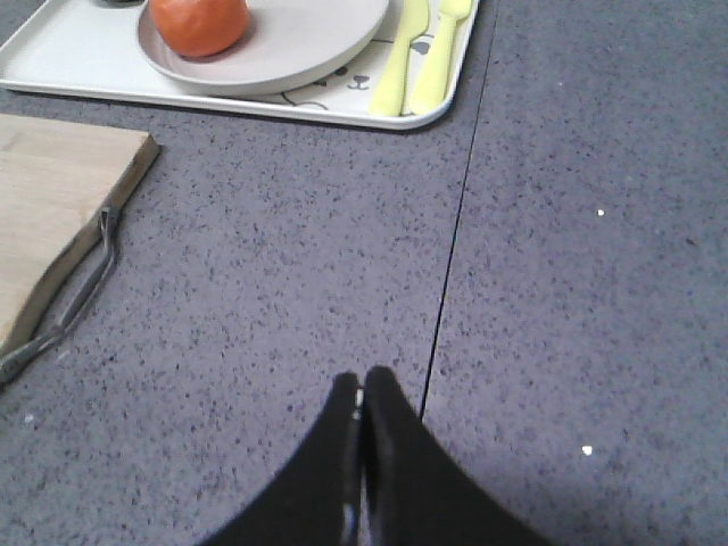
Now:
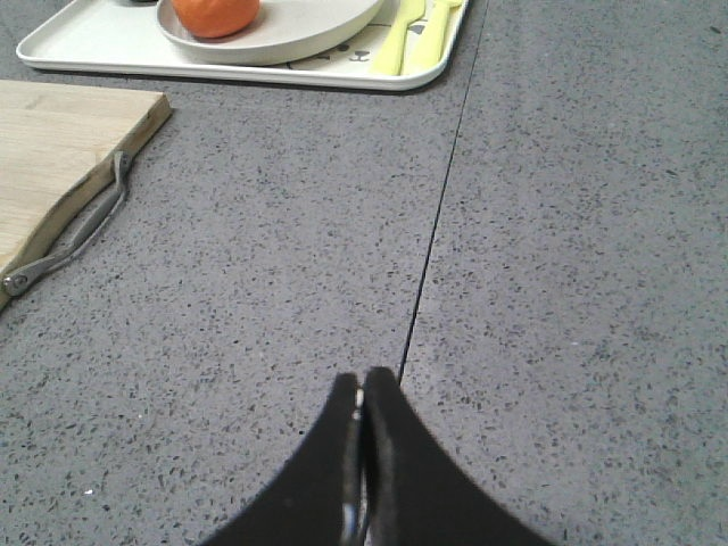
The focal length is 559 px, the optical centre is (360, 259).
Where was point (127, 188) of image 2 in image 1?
[117, 247]
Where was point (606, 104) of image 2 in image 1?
[624, 151]
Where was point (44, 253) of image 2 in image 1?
[33, 331]
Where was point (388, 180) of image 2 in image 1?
[392, 244]
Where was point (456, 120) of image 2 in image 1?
[463, 168]
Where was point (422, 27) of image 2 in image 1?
[426, 46]
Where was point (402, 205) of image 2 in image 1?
[406, 276]
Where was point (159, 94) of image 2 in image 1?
[145, 135]
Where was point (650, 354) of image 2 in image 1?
[665, 471]
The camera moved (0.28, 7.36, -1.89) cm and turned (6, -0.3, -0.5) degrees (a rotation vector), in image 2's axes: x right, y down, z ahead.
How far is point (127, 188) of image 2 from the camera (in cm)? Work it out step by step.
In image 1: (117, 247)
Lens distortion: small
With the camera's turn undone = (117, 247) rotated by (-6, 0.3, 0.5) degrees = (120, 303)
Disparity in y = 303 − 188 = 115 px
Pixels from centre = 303 − 259 = 44 px
Depth = (focal length × move down − pixels from centre × move ahead) ÷ disparity = (559 × 7.36 − 44 × (-1.89)) ÷ 115 = (4114.24 − (-83.16)) ÷ 115 = 4197.4 ÷ 115 = 36.5 cm
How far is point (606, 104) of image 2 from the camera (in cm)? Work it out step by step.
In image 1: (624, 151)
Lens distortion: small
With the camera's turn undone = (624, 151) rotated by (-6, 0.3, 0.5) degrees = (624, 213)
Disparity in y = 213 − 104 = 109 px
Pixels from centre = 213 − 259 = -46 px
Depth = (focal length × move down − pixels from centre × move ahead) ÷ disparity = (559 × 7.36 − (-46) × (-1.89)) ÷ 109 = (4114.24 − 86.94) ÷ 109 = 4027.3 ÷ 109 = 36.9 cm
